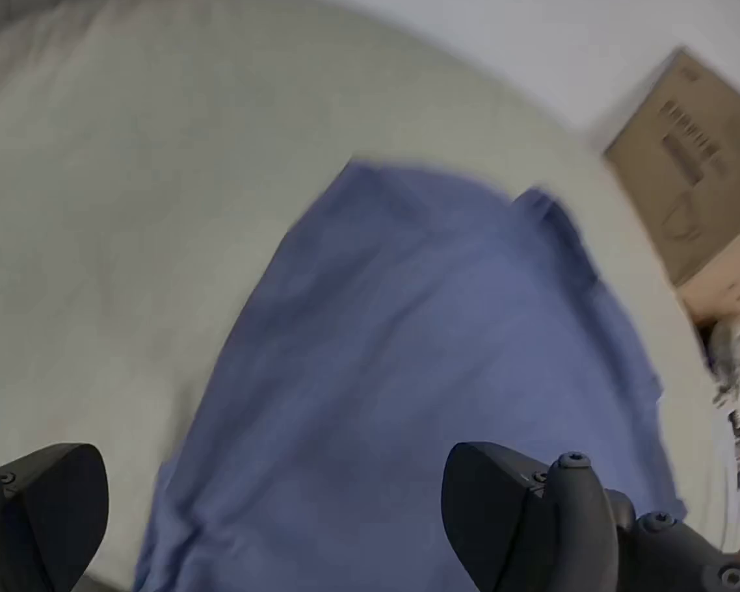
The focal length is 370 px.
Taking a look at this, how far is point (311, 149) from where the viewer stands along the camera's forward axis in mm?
362

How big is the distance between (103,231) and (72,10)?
57.0cm

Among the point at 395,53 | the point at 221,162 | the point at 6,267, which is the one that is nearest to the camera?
the point at 6,267

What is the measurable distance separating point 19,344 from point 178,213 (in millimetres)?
154

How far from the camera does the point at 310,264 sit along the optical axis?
0.28 meters

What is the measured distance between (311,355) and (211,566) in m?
0.14

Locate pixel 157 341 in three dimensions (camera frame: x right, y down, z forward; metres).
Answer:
(-0.129, 0.030, 0.199)

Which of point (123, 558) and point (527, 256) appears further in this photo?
point (527, 256)

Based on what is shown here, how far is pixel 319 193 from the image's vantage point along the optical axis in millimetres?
329

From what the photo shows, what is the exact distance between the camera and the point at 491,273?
1.248ft

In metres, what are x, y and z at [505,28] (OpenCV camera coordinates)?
(0.442, -0.743, 0.855)

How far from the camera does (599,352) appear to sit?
1.354 feet

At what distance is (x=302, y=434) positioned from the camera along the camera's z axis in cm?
20.9

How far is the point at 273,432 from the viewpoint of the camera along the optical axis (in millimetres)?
201

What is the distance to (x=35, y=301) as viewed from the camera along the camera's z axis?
16.7cm

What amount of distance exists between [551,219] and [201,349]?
445 mm

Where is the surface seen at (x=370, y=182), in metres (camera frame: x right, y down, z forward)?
(0.004, -0.116, 0.370)

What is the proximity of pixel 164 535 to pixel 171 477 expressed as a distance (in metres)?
0.03

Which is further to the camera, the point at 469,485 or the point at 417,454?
the point at 417,454

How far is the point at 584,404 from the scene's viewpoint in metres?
0.35

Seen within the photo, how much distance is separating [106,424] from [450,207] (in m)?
0.39

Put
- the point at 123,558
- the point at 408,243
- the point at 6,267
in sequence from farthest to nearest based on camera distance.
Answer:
the point at 408,243 > the point at 6,267 > the point at 123,558
